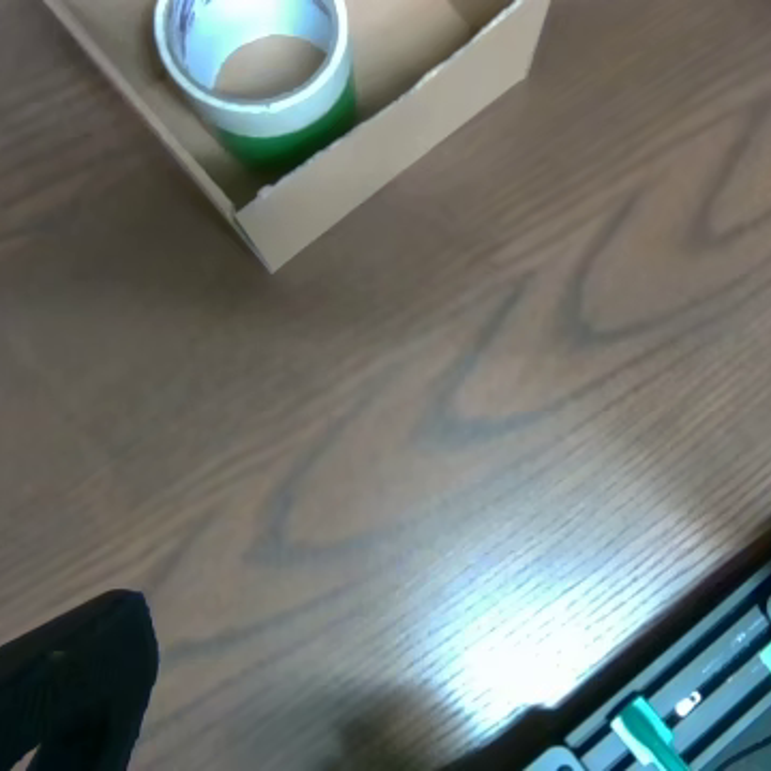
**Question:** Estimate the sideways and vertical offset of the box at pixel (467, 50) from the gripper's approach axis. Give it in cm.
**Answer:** 0.1 cm left / 7.1 cm up

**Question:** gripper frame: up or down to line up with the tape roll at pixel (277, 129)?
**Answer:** up

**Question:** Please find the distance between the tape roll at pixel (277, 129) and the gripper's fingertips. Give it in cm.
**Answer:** 30.5 cm

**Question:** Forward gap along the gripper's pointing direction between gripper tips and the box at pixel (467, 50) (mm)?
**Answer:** 283 mm

